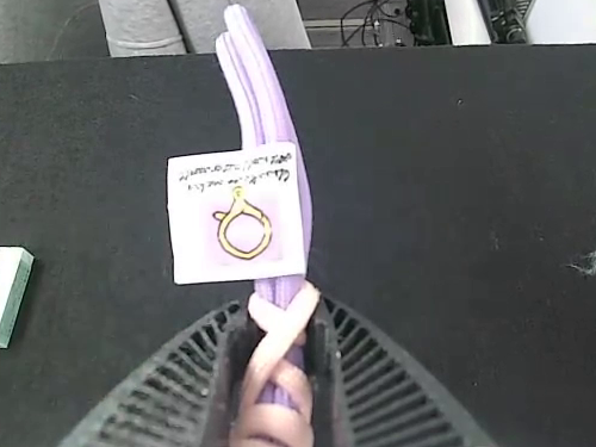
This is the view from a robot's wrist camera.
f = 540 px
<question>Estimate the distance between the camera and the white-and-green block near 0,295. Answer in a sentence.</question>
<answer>Seen from the camera, the white-and-green block near 0,295 lies at a depth of 13.3 inches.</answer>
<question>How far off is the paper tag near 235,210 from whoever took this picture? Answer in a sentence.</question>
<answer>In camera coordinates, the paper tag near 235,210 has a depth of 5.2 inches.</answer>
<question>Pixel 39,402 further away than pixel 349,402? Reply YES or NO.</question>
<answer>YES.</answer>
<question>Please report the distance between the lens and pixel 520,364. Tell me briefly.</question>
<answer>Pixel 520,364 sits 12.4 inches from the camera.</answer>
